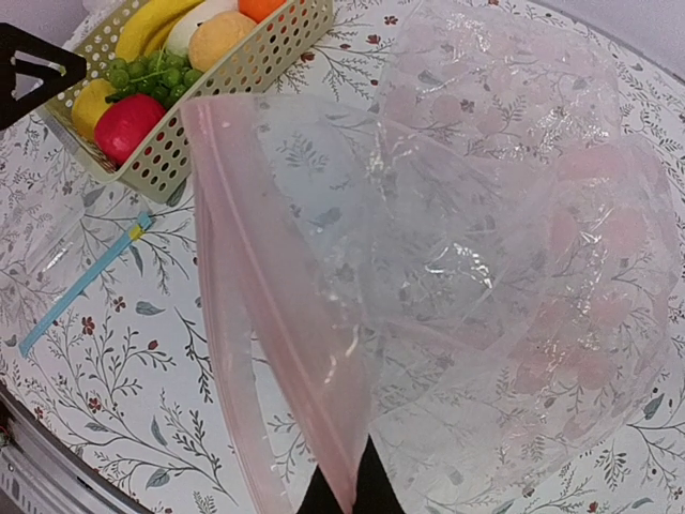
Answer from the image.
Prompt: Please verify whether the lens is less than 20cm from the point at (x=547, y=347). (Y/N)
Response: N

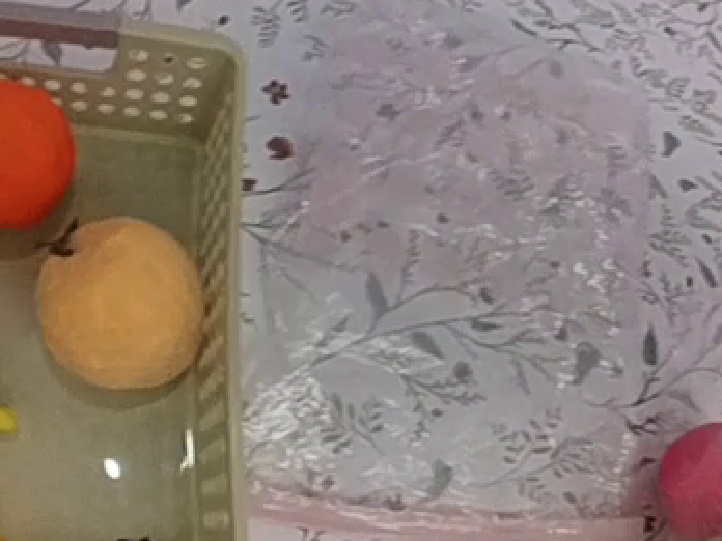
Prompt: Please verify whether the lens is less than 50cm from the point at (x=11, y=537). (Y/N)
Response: Y

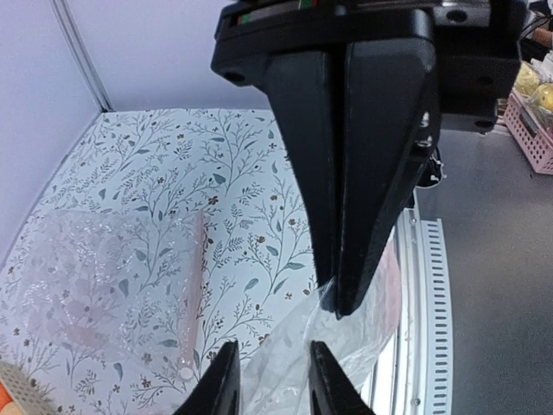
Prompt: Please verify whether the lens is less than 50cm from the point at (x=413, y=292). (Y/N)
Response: Y

